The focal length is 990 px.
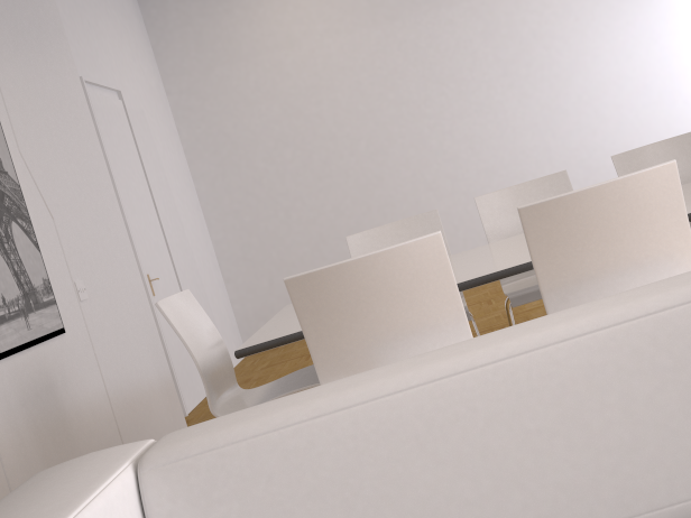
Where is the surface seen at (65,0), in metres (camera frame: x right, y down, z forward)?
(-1.99, -1.85, 7.15)

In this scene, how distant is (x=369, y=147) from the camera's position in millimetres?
9228

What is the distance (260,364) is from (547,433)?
740 cm

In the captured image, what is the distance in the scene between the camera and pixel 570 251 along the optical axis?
2.84 metres

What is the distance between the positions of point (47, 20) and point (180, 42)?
3231 mm

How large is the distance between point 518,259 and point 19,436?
2249 mm

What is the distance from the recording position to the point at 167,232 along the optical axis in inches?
316

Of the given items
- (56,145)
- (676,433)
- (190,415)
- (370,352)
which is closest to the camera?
(676,433)

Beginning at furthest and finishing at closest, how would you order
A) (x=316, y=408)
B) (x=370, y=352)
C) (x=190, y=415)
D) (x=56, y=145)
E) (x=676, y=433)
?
(x=190, y=415)
(x=56, y=145)
(x=370, y=352)
(x=316, y=408)
(x=676, y=433)

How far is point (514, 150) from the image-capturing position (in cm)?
912

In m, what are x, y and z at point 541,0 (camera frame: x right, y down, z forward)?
(1.81, -2.39, 8.99)

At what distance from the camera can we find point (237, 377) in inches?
323

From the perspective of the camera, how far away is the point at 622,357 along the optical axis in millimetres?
1184

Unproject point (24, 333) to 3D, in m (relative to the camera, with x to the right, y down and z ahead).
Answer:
(-1.42, 0.32, 4.55)

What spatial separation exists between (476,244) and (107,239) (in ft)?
13.5

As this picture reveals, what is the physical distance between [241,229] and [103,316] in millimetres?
3822

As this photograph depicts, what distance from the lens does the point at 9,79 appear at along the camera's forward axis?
17.3 ft

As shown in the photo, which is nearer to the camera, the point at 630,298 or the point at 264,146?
the point at 630,298

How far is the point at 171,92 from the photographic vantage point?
934cm

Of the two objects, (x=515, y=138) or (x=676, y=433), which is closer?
(x=676, y=433)

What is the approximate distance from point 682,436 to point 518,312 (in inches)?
231

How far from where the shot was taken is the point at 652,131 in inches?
354

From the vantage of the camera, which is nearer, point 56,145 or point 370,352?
point 370,352
